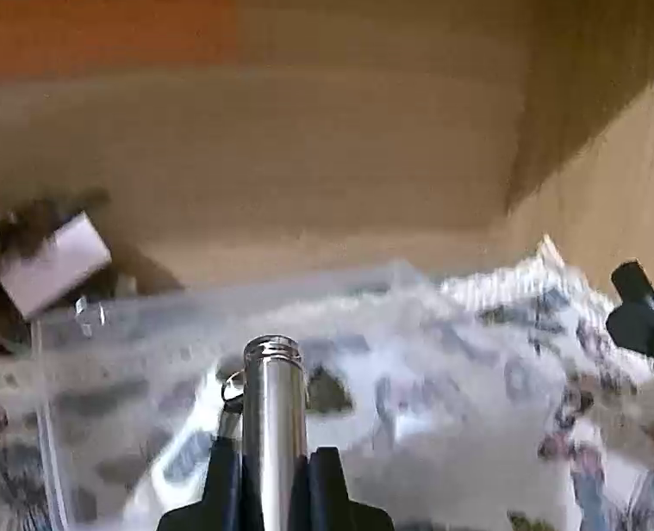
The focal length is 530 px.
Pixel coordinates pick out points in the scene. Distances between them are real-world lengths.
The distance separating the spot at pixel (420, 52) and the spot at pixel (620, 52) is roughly 19.3 cm.
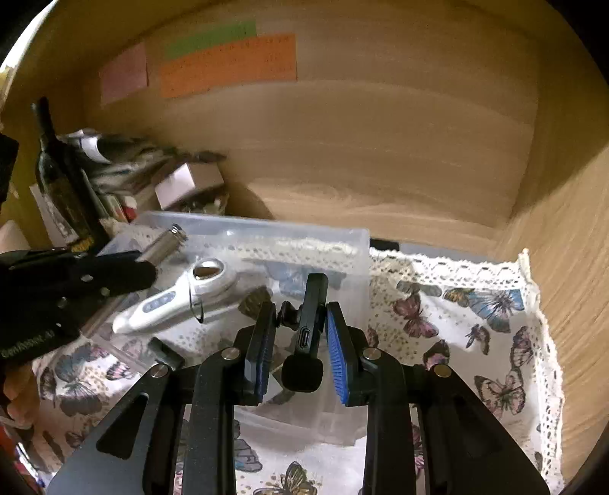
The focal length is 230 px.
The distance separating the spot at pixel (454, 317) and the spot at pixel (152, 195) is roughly 40.2 cm.
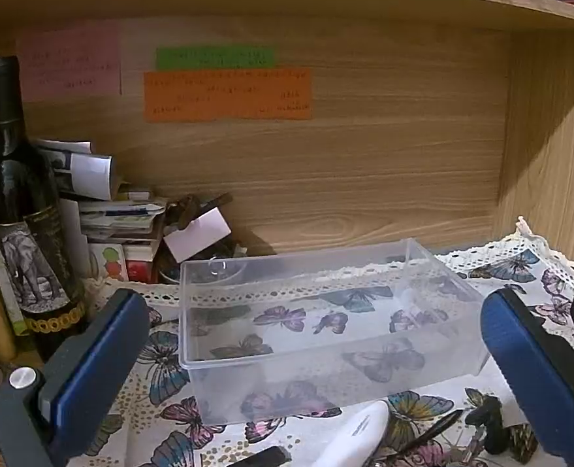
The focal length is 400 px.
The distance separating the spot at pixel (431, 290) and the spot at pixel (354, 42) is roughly 31.8 cm.
